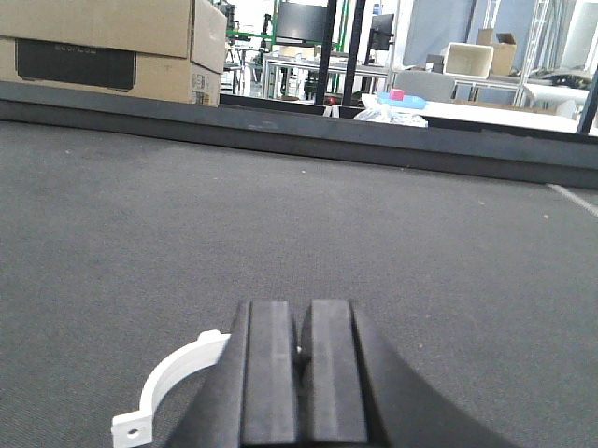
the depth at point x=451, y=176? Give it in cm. about 89.4 cm
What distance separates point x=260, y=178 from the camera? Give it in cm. about 77.3 cm
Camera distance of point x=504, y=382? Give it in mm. about 350 mm
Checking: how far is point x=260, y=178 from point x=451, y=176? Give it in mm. about 380 mm
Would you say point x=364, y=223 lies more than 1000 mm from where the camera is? no
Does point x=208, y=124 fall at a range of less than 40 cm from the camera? no
